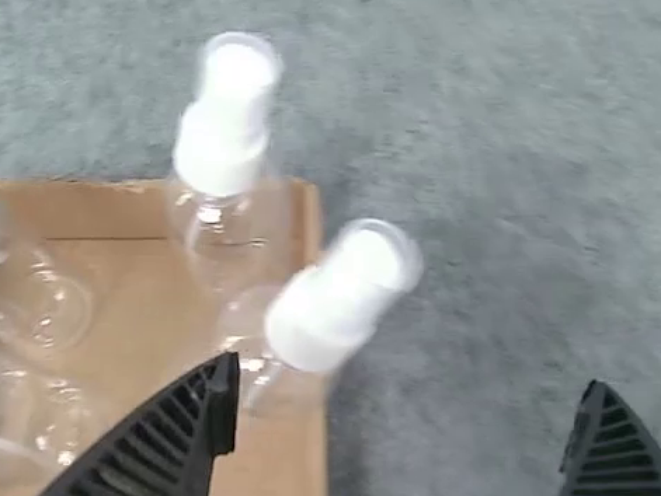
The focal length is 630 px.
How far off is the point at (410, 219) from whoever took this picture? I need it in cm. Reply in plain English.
Somewhere near 31.4cm.
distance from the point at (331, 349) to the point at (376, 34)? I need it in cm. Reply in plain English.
Roughly 24.9cm.
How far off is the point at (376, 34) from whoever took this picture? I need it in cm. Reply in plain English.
Close to 35.9cm.
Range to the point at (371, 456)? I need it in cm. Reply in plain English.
Looks like 25.9cm.
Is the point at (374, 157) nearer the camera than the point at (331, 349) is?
no
